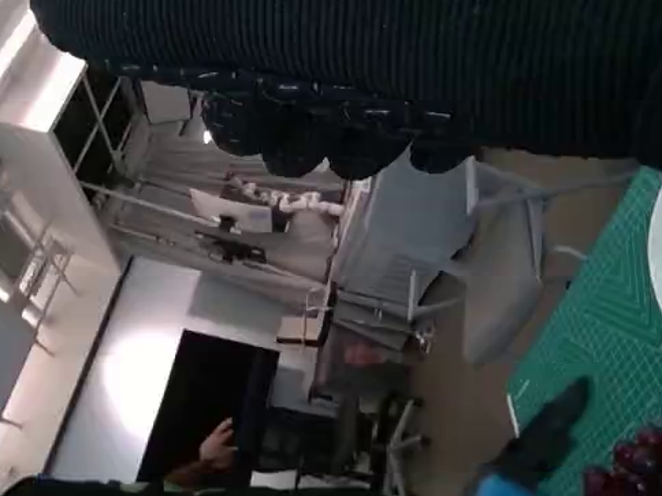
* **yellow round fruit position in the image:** Yellow round fruit not visible
* **grapes position in the image:** <651, 484>
